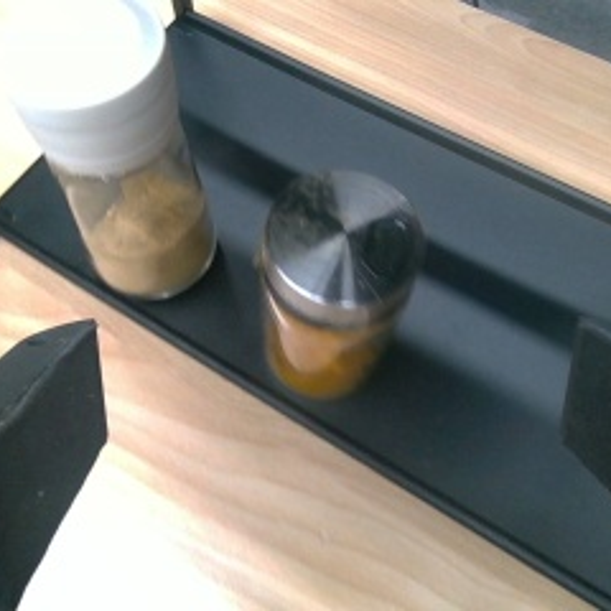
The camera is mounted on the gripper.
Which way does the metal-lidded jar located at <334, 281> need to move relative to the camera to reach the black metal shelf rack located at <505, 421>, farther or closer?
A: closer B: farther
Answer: B: farther
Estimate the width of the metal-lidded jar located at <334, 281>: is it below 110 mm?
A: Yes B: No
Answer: A: Yes
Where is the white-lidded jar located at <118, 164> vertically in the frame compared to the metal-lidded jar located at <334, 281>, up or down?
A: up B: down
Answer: A: up
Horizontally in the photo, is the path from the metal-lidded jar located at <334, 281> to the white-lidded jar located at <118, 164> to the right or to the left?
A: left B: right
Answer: A: left
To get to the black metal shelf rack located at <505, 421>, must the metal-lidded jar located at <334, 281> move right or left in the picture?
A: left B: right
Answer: B: right
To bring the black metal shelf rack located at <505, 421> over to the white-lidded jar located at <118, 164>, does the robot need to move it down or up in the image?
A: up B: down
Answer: A: up
